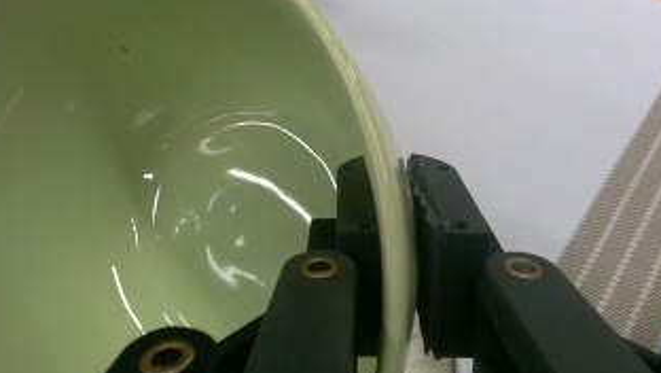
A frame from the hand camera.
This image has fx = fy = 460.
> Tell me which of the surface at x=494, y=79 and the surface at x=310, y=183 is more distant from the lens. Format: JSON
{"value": "surface at x=494, y=79"}
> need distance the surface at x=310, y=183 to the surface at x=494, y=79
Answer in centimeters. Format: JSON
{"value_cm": 22.4}
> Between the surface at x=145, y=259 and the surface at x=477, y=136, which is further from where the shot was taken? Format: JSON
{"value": "surface at x=477, y=136"}
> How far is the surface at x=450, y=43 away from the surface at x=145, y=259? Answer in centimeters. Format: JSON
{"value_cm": 27.5}
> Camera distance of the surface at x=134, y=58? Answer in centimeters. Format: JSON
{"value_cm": 10.5}
